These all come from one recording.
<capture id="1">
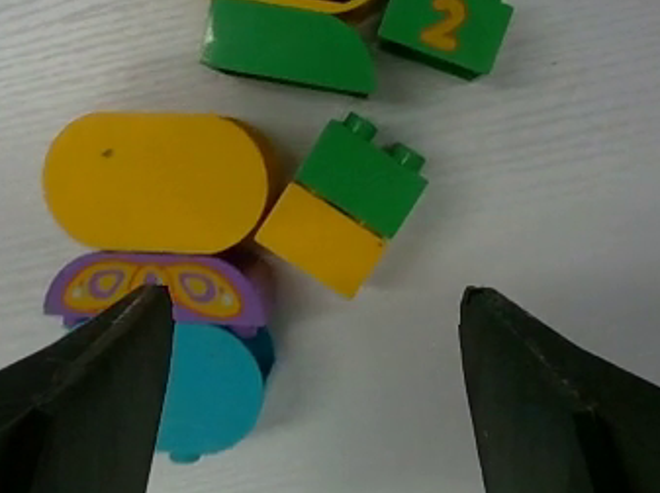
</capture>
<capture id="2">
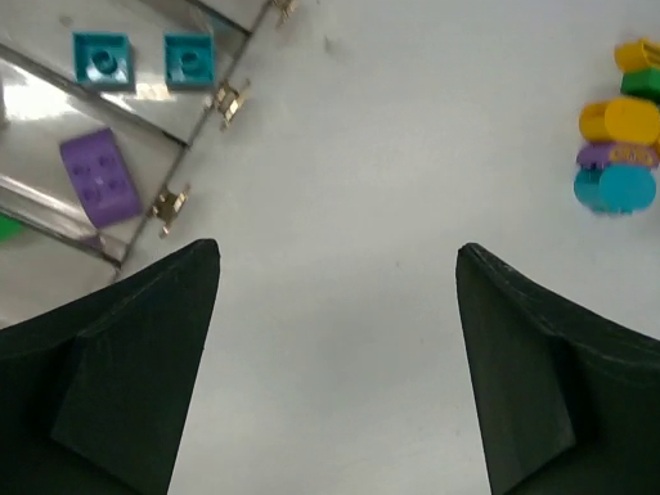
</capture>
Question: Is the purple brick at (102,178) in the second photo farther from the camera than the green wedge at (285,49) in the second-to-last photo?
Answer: Yes.

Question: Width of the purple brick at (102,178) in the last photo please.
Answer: 0.034 metres.

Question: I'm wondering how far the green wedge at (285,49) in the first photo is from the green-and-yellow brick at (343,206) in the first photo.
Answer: 0.044 metres.

